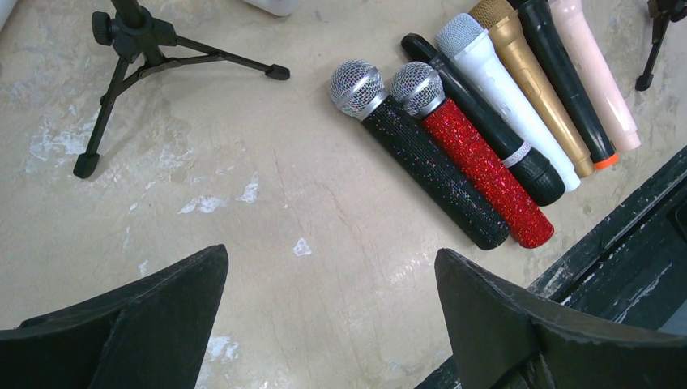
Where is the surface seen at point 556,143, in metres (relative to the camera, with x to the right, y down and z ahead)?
(0.233, -0.059, 0.388)

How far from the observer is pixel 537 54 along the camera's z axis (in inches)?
15.64

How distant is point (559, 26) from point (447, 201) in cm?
26.0

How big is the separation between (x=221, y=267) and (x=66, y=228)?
22.2cm

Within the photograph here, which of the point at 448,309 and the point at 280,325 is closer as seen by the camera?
the point at 448,309

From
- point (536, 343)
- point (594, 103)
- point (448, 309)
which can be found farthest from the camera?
point (594, 103)

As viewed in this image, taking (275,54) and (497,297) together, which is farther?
(275,54)

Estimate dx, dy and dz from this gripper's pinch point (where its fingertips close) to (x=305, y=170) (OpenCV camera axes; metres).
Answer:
(-0.033, -0.049, 0.187)

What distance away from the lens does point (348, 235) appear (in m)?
0.341

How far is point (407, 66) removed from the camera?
33.3cm

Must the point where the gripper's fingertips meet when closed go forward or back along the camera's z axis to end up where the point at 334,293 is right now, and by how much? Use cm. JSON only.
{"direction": "forward", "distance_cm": 18.4}

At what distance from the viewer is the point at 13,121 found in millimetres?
274

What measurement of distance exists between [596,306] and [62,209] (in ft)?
1.831

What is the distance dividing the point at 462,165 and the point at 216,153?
0.777 ft

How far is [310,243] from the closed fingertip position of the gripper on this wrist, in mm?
186

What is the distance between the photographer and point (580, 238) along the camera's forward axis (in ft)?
1.389

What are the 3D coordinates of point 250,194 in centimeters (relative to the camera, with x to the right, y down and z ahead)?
(-8.9, -0.2, 31.9)

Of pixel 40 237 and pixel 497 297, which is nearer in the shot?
pixel 497 297

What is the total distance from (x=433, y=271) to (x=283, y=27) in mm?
289

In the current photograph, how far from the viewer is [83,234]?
28.0 cm

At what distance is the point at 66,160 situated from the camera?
0.922 feet

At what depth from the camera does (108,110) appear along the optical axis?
10.34 inches

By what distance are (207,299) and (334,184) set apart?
0.738ft

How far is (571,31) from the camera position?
15.77 inches

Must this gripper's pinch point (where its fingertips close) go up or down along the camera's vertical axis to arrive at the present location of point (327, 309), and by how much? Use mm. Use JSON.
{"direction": "down", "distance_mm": 82}

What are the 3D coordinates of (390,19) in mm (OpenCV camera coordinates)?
(46, -191, 377)

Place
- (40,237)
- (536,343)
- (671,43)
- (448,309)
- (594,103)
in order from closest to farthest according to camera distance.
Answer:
(536,343), (448,309), (40,237), (594,103), (671,43)
